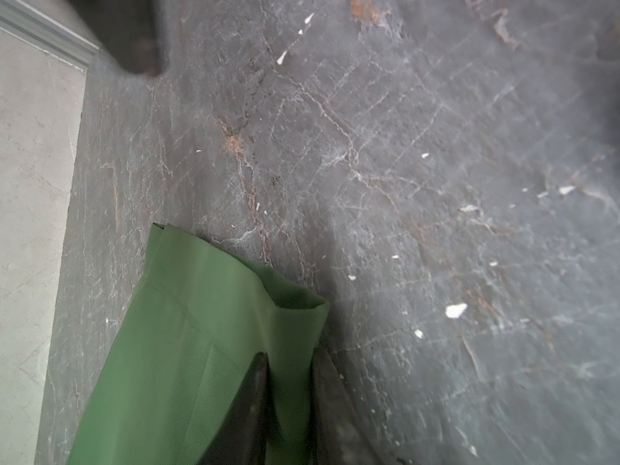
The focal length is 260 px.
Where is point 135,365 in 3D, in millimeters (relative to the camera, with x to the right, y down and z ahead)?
(-126, 89, 181)

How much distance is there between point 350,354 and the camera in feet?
0.36

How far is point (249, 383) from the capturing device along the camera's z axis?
0.08 meters

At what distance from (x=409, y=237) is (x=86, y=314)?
0.995ft

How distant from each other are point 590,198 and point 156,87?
301mm

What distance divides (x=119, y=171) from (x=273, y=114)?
0.20 metres

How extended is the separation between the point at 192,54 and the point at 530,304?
10.35 inches

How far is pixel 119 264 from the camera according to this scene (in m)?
0.22

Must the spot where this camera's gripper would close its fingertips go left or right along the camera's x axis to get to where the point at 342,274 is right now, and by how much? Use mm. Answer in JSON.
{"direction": "right", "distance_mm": 21}

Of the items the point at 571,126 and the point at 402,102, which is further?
the point at 402,102

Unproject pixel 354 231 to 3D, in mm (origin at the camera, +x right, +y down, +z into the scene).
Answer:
(19, -1, 115)

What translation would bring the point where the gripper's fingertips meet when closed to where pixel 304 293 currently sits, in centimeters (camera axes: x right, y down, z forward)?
(0.5, -2.1, 2.3)

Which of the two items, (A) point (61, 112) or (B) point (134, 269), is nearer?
(B) point (134, 269)

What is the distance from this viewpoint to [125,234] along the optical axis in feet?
0.74

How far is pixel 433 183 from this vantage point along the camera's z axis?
0.10 meters

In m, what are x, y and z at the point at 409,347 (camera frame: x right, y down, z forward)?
(0.035, 0.039, 0.099)

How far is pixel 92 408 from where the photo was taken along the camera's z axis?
0.20 meters

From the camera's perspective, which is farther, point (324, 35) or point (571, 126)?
point (324, 35)

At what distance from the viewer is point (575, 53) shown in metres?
0.09

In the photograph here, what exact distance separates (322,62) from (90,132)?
0.36 metres

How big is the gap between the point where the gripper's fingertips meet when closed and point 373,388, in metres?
0.03

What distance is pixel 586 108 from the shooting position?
0.275 feet

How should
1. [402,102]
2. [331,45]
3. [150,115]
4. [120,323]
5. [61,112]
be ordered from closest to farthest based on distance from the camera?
[402,102] < [331,45] < [120,323] < [150,115] < [61,112]

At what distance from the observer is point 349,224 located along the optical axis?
0.384ft

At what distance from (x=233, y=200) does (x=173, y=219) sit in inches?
2.51

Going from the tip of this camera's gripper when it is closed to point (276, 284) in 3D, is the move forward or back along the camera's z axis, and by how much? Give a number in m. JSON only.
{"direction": "forward", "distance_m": 0.032}

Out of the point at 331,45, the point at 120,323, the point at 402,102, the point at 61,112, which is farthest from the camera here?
the point at 61,112
